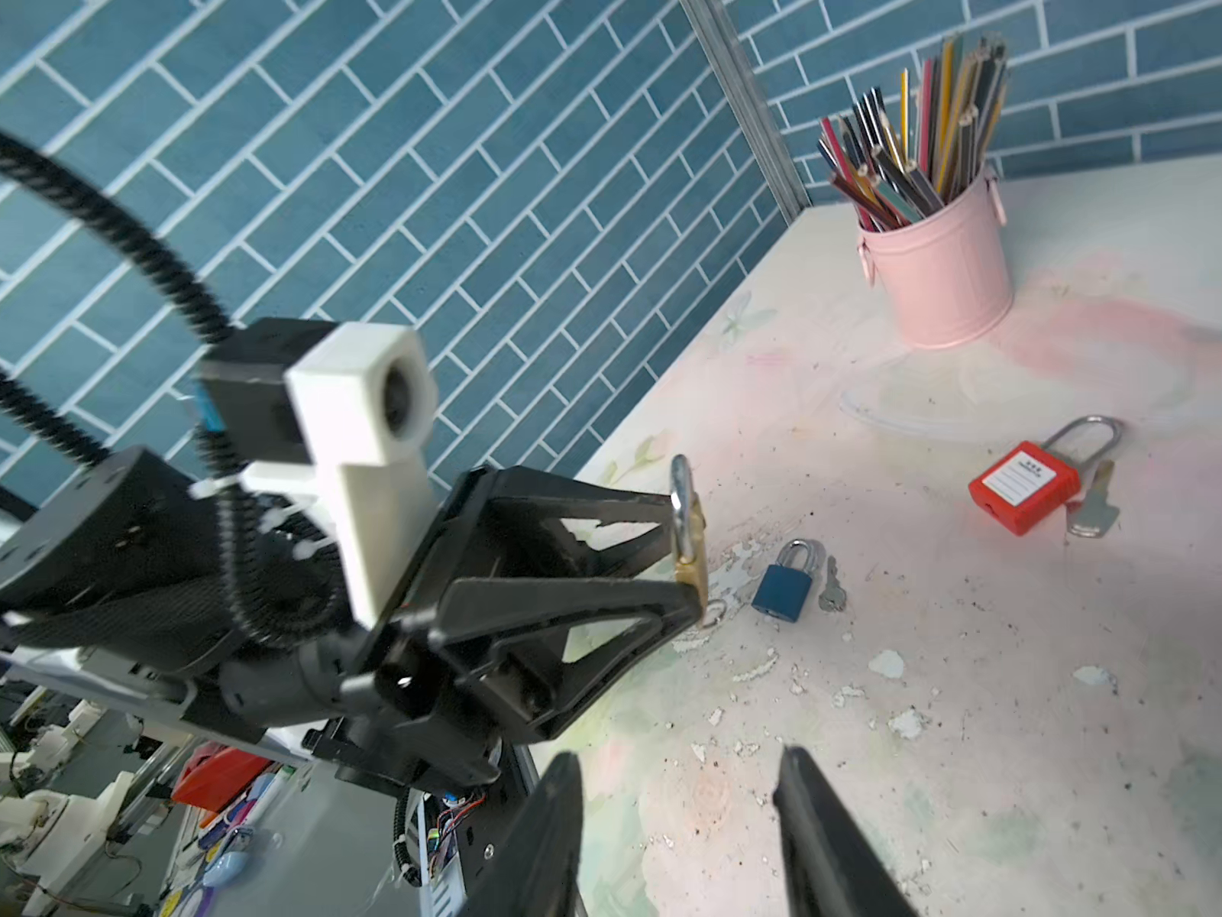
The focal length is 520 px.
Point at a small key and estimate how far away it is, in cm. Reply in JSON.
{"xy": [835, 597], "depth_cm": 37.5}
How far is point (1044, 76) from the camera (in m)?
0.478
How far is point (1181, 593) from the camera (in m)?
0.263
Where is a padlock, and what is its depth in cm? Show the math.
Pixel: (1033, 479)
Endpoints: (989, 513), (1114, 418)
Span in pixels = √((1114 - 989)² + (513 - 418)²) = 157 px
Real span ≈ 10.1 cm
Distance from the camera = focal length · real span / span in pixels = 520 · 10.1 / 157 = 33.5 cm
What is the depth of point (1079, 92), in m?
0.468
